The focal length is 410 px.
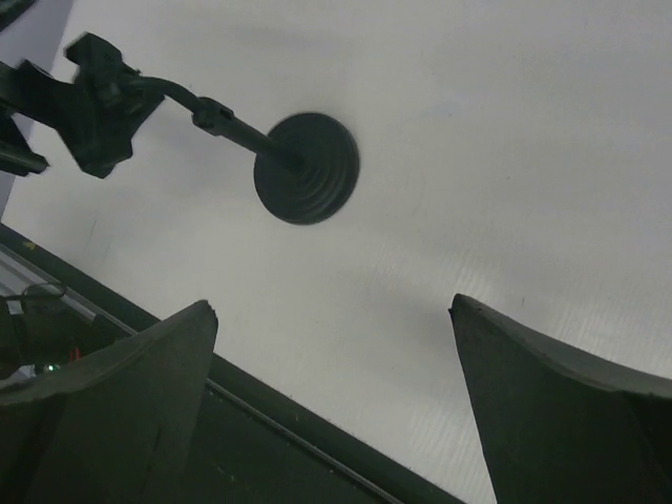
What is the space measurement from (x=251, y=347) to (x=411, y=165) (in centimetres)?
23.7

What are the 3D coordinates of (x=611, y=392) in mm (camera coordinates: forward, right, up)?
(65, 44, -21)

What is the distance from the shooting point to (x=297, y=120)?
0.408 metres

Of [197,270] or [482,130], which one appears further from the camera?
[197,270]

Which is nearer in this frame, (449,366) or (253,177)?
(449,366)

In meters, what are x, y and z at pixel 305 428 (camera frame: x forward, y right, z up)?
(0.385, -0.030, -0.161)

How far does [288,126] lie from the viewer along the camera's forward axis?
1.352ft

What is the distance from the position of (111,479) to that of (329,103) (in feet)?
1.254

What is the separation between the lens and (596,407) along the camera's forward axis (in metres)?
0.067

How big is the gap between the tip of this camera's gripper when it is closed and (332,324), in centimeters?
23.8

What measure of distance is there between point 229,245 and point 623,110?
1.213 ft

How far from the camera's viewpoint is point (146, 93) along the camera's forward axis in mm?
261

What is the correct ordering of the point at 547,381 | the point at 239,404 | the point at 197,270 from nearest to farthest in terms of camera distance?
the point at 547,381 → the point at 239,404 → the point at 197,270

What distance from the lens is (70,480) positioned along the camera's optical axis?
70 mm

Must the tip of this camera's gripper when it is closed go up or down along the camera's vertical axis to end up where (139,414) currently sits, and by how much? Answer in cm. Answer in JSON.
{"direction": "down", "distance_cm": 1.8}

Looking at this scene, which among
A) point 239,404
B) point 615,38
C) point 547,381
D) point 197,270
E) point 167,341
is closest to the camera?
point 547,381

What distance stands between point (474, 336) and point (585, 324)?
8.89 inches

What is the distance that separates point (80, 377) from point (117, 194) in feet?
1.657

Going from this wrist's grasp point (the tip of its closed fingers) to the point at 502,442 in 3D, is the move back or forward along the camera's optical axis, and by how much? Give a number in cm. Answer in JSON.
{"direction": "back", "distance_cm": 4.3}

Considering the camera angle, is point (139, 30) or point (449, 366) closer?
point (449, 366)

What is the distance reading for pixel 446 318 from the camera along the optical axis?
34.2 cm

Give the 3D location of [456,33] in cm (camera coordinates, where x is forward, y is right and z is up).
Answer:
(36.2, 10.6, 20.0)

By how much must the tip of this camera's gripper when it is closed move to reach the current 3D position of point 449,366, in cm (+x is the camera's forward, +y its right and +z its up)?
(18.8, 9.4, -7.3)

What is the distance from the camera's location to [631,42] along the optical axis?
307 millimetres

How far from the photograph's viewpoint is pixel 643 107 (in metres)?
0.300

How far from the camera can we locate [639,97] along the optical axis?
0.989 feet

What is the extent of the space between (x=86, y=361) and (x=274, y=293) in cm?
32.0
